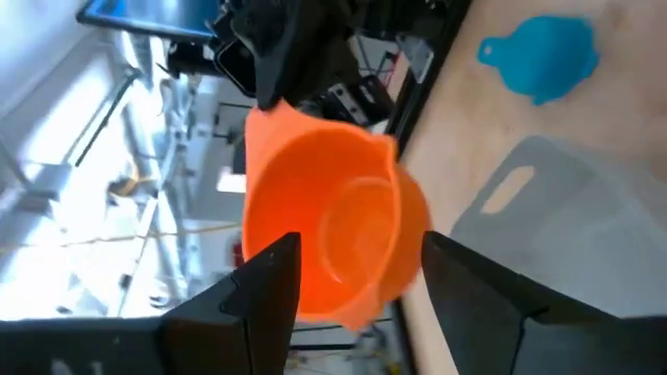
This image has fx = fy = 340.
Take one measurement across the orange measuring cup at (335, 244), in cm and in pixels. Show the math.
Actual span ≈ 8.4 cm
Edge pixels: (332, 321), (340, 123)
Apparent span = √((340 - 332)² + (321 - 123)²) = 198 px
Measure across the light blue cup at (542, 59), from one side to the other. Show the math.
Actual span ≈ 7.3 cm
Edge pixels: (525, 20), (559, 97)
Apparent span = √((559 - 525)² + (97 - 20)²) = 84 px
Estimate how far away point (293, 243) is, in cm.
9.6
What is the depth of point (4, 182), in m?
2.477
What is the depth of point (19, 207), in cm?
259.4
